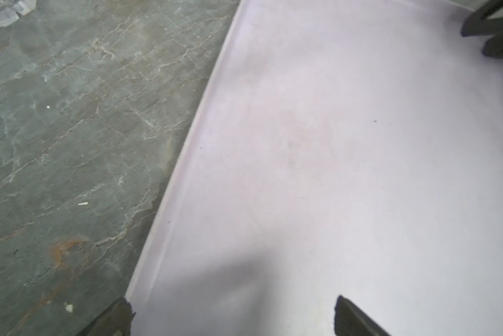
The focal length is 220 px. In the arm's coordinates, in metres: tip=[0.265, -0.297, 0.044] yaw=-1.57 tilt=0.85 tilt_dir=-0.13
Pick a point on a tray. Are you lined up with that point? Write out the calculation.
Tray: at (360, 181)
Spot straight below the gripper: (223, 301)
Offset right in the image ≈ 0.098 m
Offset up in the image ≈ 0.070 m
Image right, in the arm's axes = (cos(yaw), sin(yaw)) = (cos(-1.57), sin(-1.57)) = (0.001, -1.000)
Image up, in the arm's axes = (-sin(yaw), cos(yaw)) = (1.000, 0.001)
Move = offset right × image right + offset up × image up = 0.098 × (0.001, -1.000) + 0.070 × (1.000, 0.001) = (0.070, -0.098) m
Goal = tip + move = (0.265, -0.297) + (0.070, -0.098) = (0.335, -0.395) m
Length of the move = √(0.070² + (-0.098)²) = 0.120 m
Lined up (within 0.02 m)? 0.120 ≥ 0.02, so no
